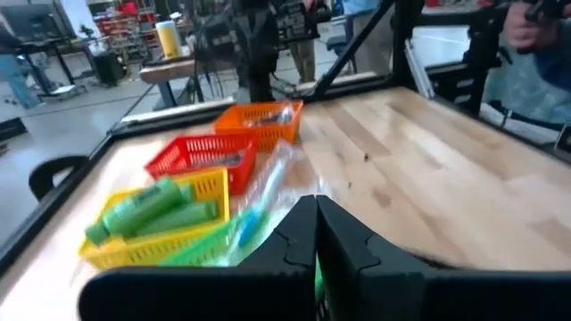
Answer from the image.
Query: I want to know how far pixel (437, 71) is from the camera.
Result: It's about 76.7 centimetres away.
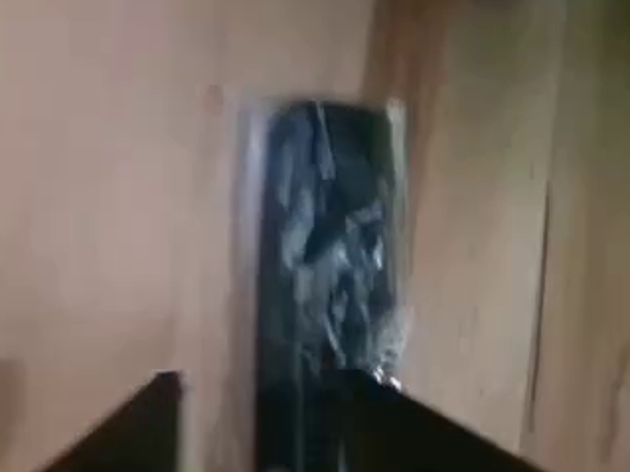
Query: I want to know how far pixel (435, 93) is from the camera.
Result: It's about 14.6 centimetres away.
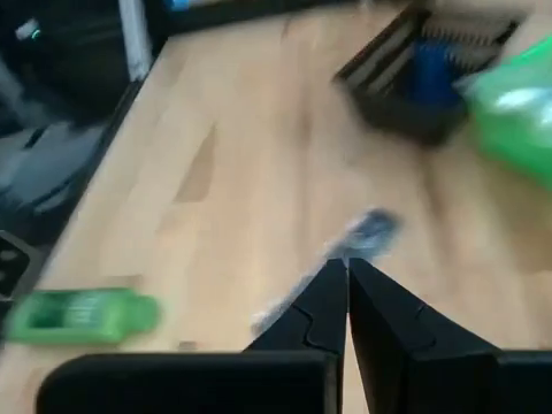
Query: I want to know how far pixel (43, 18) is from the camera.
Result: It's about 67.3 centimetres away.
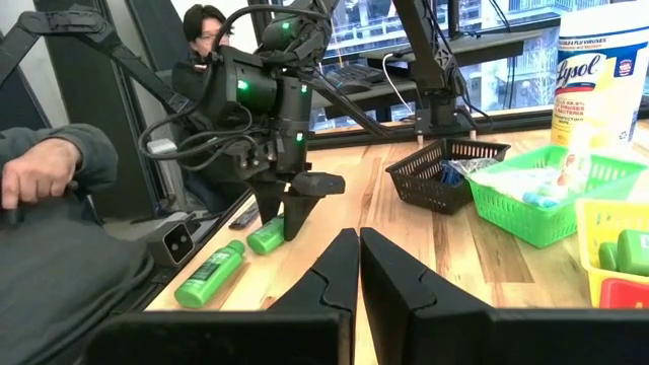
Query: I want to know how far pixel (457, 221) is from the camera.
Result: It's about 42.0 centimetres away.
